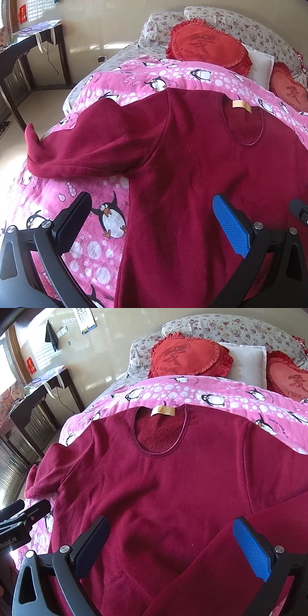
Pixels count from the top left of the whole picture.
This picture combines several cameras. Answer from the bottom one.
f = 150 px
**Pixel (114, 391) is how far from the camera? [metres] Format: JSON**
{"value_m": 0.584}

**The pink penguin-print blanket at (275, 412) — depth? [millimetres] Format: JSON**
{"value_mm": 199}

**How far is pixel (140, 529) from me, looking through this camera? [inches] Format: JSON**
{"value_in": 7.1}

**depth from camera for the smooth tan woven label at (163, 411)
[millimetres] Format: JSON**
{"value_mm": 259}

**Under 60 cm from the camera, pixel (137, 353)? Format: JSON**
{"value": false}

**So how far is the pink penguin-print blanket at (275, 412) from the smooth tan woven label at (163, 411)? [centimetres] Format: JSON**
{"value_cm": 22.2}

